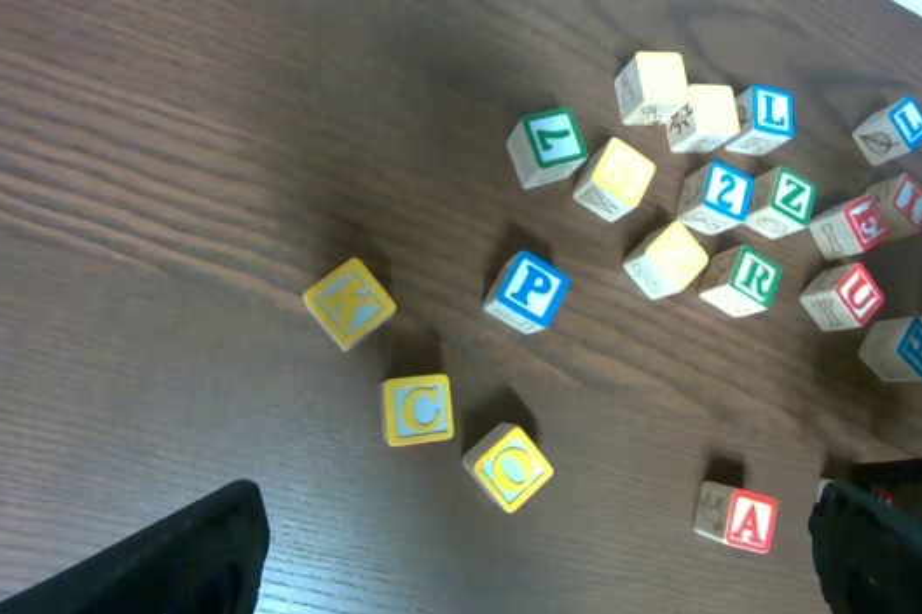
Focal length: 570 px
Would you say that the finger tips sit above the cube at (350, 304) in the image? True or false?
False.
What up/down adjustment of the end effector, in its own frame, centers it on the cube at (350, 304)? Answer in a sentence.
The up/down move of the end effector in its own frame that lines it up with the cube at (350, 304) is 1.4 inches down.
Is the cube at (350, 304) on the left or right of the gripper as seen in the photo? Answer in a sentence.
Aligning the TCP with the cube at (350, 304) requires a shift to the left.
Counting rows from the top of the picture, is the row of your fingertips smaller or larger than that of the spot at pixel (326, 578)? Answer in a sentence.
The row number is smaller for the fingertips.
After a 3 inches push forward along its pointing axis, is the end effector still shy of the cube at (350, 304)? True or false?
true
